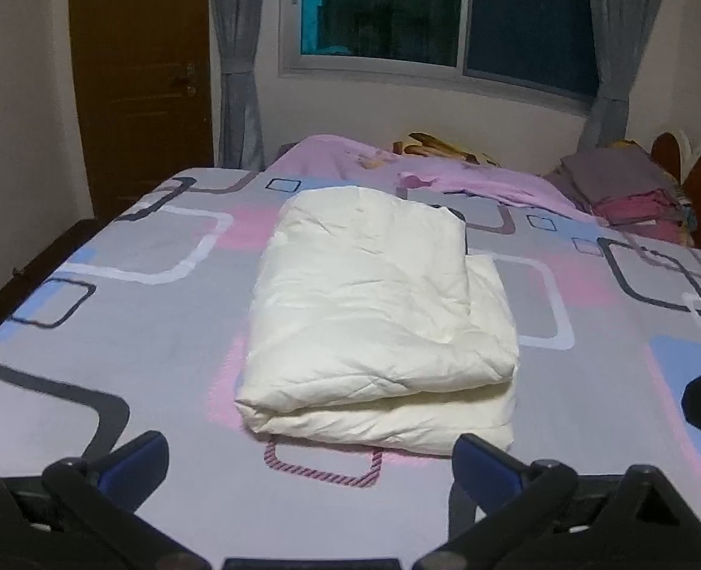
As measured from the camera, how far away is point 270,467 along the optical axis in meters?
0.346

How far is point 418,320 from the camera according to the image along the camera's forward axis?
387 millimetres

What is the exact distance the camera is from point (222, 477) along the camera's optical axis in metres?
0.332

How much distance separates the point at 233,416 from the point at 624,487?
364 mm

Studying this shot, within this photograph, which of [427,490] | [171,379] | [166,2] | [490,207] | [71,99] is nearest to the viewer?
[427,490]

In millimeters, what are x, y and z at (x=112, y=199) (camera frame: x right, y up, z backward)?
(-1417, 546, -2395)

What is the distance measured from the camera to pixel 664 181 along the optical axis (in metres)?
1.544

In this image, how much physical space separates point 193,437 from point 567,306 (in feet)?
1.753

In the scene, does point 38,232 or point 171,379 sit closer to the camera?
point 171,379

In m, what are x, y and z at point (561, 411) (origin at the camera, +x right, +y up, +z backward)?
(0.229, -0.129, -0.428)

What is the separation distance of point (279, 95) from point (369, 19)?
59.9 centimetres

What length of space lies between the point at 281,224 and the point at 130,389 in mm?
241

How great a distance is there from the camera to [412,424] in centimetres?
34.3

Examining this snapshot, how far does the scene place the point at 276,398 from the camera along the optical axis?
0.330 metres

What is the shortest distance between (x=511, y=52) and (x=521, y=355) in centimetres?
201.0

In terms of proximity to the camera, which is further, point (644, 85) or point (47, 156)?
point (47, 156)

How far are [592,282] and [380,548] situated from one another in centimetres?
59.2

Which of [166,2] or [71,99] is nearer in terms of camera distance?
[166,2]

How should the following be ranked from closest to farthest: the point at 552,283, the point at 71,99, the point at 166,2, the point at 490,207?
the point at 552,283
the point at 490,207
the point at 166,2
the point at 71,99

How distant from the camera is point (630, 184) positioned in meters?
1.598

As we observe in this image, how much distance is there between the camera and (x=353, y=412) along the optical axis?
343 mm

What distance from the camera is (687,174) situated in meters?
1.655

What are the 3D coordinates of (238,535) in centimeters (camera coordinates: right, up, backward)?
(-8.2, -18.6, -29.0)
